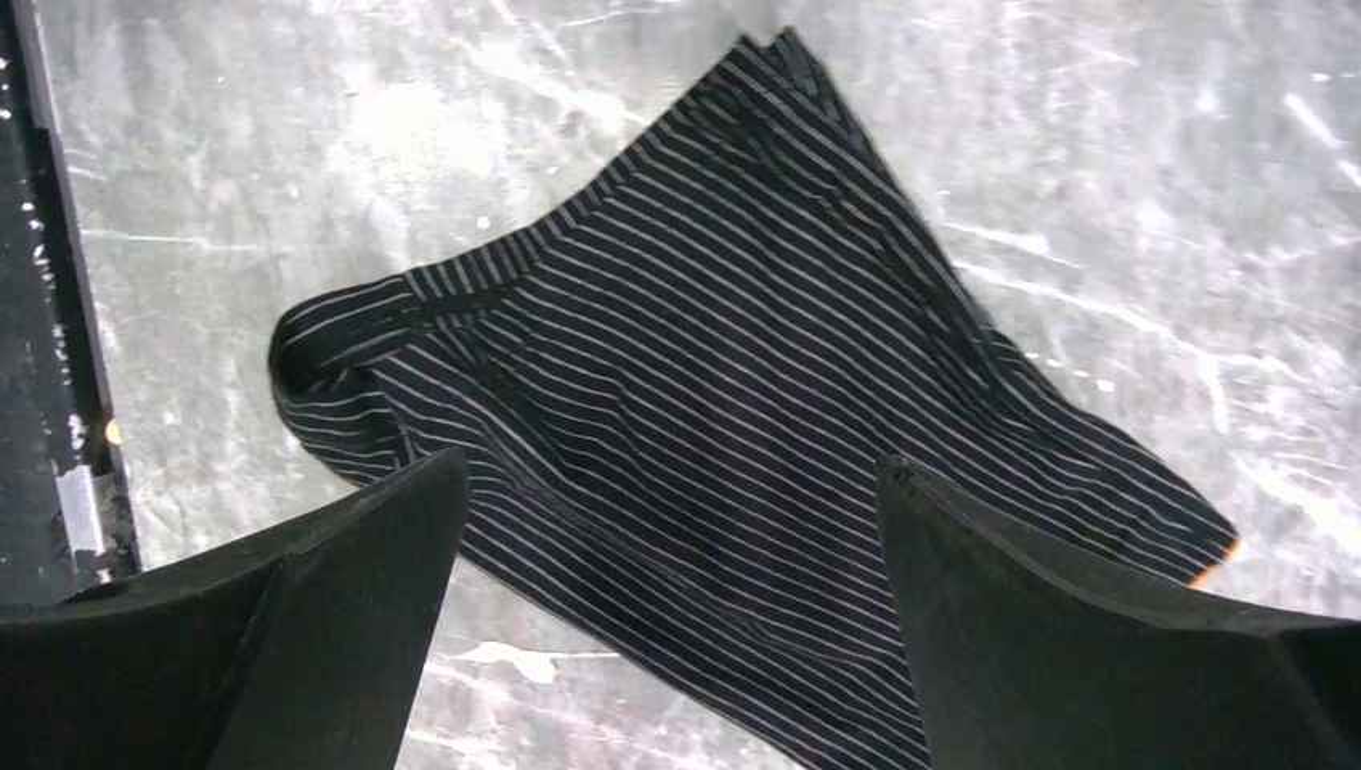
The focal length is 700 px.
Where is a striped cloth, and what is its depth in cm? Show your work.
Pixel: (678, 356)
Opposite edges: (554, 612), (948, 265)
Size in pixels = √((948 - 554)² + (612 - 265)²) = 525 px
Physical size ≈ 17.1 cm
Depth = focal length · physical size / size in pixels = 700 · 17.1 / 525 = 22.8 cm
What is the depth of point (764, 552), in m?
0.231
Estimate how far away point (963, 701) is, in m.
0.099
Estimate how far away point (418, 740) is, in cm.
25.2
